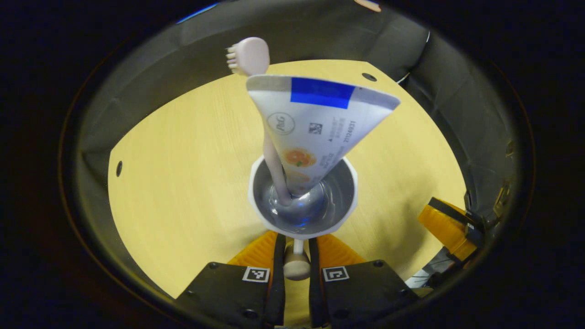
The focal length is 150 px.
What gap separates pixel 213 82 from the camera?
295 millimetres

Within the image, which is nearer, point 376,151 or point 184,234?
point 184,234

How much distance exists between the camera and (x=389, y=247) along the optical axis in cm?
18.9

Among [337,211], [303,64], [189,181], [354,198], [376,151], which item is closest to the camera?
[354,198]

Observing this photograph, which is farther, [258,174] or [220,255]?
[220,255]

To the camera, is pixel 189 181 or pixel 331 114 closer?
pixel 331 114

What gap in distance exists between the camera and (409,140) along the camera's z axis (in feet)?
0.868

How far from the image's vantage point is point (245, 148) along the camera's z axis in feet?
0.770

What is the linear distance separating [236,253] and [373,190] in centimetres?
25.5

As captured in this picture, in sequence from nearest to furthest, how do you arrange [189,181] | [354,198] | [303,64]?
[354,198], [189,181], [303,64]

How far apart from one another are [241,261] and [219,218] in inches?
5.64

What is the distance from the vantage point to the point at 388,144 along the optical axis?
0.255 m

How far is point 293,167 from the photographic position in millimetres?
73

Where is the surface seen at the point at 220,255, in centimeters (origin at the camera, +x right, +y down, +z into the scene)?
(-11.6, 16.1, 17.5)

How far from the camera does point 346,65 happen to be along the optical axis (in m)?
0.348

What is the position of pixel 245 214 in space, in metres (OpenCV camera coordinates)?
(-0.070, 0.079, 0.201)

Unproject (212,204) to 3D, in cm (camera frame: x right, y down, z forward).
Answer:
(-12.7, 6.7, 20.1)

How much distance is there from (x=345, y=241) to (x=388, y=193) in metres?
0.125

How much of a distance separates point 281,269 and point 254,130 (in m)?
0.237

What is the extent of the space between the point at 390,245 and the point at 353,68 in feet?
1.837

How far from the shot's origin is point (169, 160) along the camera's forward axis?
21.9 centimetres

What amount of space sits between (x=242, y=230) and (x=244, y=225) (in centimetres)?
1.1

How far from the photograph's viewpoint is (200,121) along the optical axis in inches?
9.82
